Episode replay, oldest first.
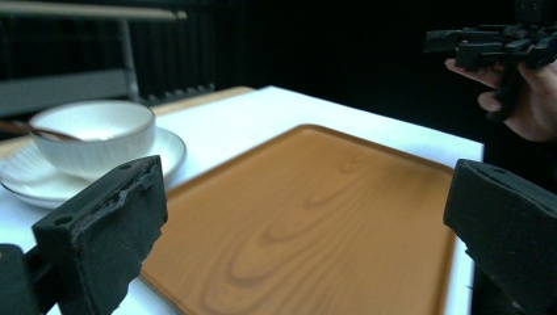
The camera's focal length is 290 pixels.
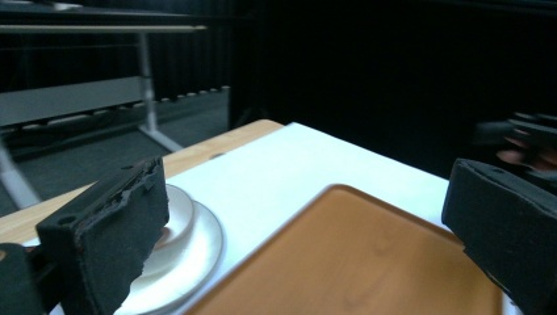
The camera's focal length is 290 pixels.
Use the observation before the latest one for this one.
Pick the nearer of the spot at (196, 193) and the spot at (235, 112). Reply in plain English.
Of the spot at (196, 193) and the spot at (235, 112), the shallower in depth is the spot at (196, 193).
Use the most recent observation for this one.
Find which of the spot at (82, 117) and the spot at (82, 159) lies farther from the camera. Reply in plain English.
Of the pair the spot at (82, 117) and the spot at (82, 159), the one farther out is the spot at (82, 117).
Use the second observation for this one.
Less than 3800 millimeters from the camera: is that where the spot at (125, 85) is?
Yes.
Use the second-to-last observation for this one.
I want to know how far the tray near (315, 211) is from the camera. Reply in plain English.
The distance between the lens and the tray near (315, 211) is 304 millimeters.
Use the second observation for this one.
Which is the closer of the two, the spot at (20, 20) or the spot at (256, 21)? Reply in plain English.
Depth-wise, of the spot at (20, 20) and the spot at (256, 21), the nearer is the spot at (20, 20).
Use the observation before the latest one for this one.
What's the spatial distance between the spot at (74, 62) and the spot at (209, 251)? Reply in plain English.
The spot at (74, 62) and the spot at (209, 251) are 1932 millimeters apart.
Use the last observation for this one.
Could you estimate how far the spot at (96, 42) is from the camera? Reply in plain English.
The spot at (96, 42) appears at a camera distance of 1643 millimeters.
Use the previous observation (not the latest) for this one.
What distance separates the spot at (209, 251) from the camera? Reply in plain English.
Judging by eye, the spot at (209, 251) is 240 millimeters from the camera.
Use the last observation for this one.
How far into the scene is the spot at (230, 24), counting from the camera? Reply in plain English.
The spot at (230, 24) has a depth from the camera of 1374 millimeters.
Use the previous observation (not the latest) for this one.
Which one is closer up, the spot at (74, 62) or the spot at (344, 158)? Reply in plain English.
Weighing the spot at (74, 62) against the spot at (344, 158) for camera distance, the nearer is the spot at (344, 158).
